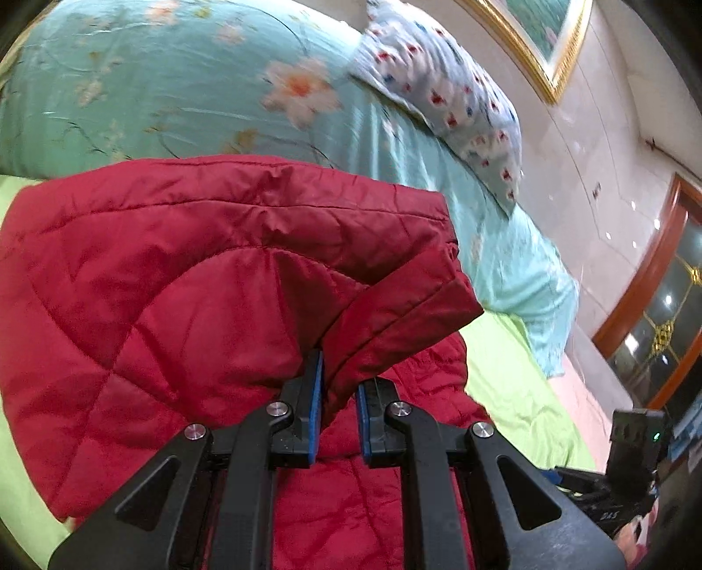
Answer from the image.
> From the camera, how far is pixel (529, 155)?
27.0 inches
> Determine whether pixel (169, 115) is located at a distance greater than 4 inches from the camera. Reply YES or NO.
YES
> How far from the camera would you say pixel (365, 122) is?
13.4 inches
